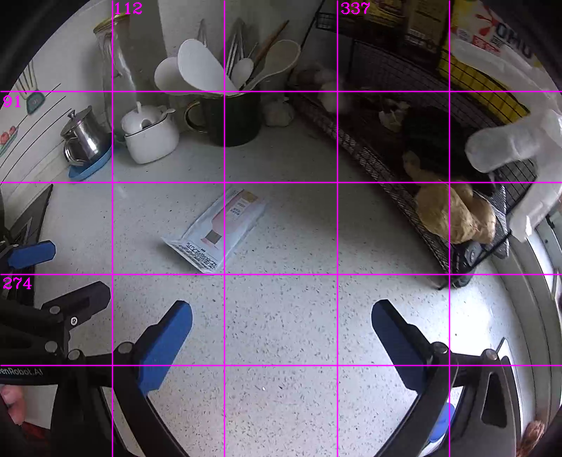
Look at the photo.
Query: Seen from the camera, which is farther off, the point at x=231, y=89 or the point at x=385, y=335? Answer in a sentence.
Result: In terms of distance to the camera, between the point at x=231, y=89 and the point at x=385, y=335 the larger belongs to the point at x=231, y=89.
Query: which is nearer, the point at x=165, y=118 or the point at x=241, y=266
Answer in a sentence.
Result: Depth-wise, of the point at x=165, y=118 and the point at x=241, y=266, the nearer is the point at x=241, y=266.
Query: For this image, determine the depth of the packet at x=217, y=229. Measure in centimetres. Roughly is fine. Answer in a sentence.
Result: Seen from the camera, the packet at x=217, y=229 lies at a depth of 23 cm.
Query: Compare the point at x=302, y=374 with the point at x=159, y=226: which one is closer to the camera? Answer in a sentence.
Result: Of the point at x=302, y=374 and the point at x=159, y=226, the lower depth value goes to the point at x=302, y=374.
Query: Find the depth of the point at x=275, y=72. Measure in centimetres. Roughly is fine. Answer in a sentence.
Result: The distance from the camera to the point at x=275, y=72 comes out to 24 cm.
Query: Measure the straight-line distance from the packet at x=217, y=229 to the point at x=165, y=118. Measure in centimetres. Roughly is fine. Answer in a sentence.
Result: The distance from the packet at x=217, y=229 to the point at x=165, y=118 is 19 cm.
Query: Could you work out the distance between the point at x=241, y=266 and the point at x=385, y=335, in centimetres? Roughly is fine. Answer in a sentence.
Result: The real-world distance between the point at x=241, y=266 and the point at x=385, y=335 is approximately 15 cm.
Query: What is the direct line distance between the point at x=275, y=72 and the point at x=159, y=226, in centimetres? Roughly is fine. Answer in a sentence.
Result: The distance of the point at x=275, y=72 from the point at x=159, y=226 is about 26 cm.
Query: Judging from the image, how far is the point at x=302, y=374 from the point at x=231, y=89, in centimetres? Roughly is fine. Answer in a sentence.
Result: The point at x=302, y=374 and the point at x=231, y=89 sit about 33 cm from each other.
